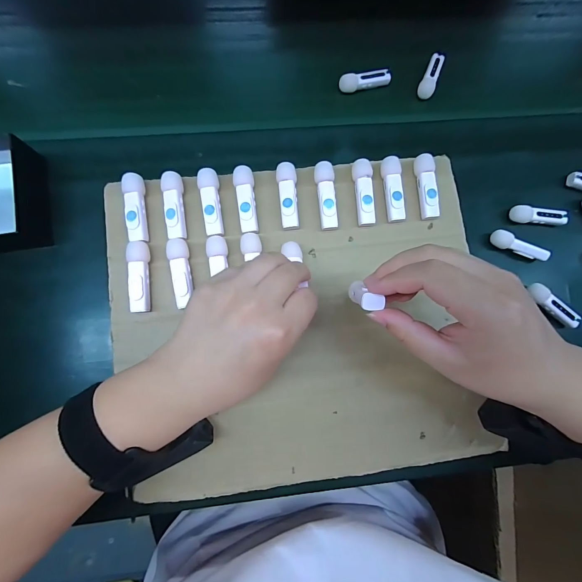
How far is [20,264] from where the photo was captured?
326mm

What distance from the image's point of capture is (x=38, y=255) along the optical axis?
0.330 m

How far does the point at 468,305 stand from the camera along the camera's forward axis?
0.166 metres

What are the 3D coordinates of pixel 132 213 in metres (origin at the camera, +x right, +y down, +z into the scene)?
(-0.144, -0.071, 0.278)

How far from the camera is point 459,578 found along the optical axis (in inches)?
7.75

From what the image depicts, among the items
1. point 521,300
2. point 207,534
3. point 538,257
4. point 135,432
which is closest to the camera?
point 521,300

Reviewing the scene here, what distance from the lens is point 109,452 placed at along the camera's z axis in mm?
182

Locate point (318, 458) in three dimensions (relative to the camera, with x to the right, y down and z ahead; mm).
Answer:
(25, 151, 275)

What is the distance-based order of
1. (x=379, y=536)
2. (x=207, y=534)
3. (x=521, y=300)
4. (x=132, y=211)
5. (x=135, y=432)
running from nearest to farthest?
(x=521, y=300) → (x=135, y=432) → (x=379, y=536) → (x=132, y=211) → (x=207, y=534)

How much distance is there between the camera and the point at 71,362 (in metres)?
0.335

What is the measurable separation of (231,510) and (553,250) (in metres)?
0.475

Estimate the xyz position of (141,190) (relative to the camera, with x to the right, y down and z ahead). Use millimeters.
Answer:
(-140, -94, 286)

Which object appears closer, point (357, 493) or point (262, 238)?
point (262, 238)

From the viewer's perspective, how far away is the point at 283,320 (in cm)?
19.0

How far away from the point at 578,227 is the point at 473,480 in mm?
390

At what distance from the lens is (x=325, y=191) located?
293 millimetres

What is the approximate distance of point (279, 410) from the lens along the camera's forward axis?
0.911ft

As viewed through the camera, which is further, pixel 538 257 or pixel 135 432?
pixel 538 257

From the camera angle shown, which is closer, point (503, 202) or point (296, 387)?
point (296, 387)

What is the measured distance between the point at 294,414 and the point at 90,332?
0.248 metres

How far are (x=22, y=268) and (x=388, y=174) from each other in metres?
0.395

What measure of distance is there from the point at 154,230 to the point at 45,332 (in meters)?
0.175

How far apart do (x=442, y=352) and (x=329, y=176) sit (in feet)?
0.636
